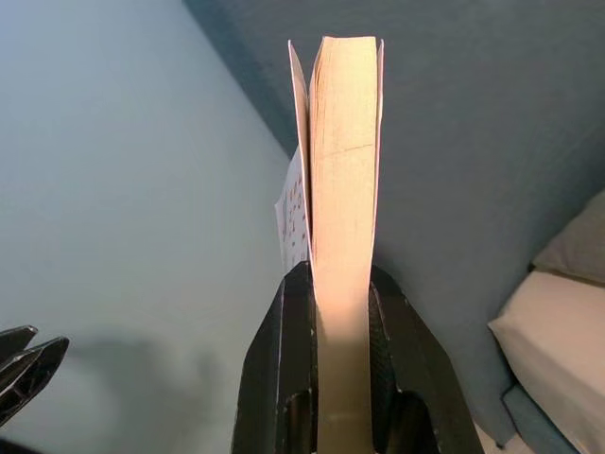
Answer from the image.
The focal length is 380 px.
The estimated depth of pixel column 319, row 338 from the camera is 8.2 cm.
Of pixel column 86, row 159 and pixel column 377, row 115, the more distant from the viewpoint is pixel column 86, row 159.
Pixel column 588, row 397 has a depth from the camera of 41.3 cm.
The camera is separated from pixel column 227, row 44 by 31.8 cm.
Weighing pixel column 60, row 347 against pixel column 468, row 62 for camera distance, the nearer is pixel column 60, row 347.
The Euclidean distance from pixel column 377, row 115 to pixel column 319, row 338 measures 5.4 cm.
